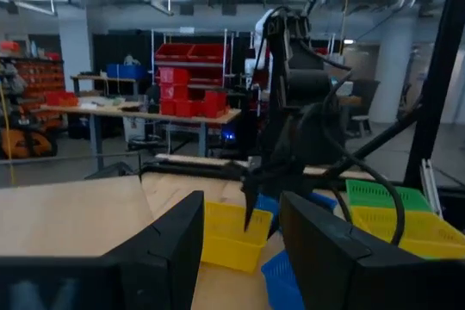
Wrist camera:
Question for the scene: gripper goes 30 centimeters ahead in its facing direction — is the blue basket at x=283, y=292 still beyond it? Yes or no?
no
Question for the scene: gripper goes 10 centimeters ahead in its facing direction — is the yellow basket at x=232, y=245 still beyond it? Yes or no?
yes
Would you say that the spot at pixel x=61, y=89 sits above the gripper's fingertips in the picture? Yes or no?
yes
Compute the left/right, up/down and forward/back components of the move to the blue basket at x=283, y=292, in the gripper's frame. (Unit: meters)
right by 0.064, then down by 0.209, then forward by 0.161
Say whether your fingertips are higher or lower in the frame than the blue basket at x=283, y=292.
higher
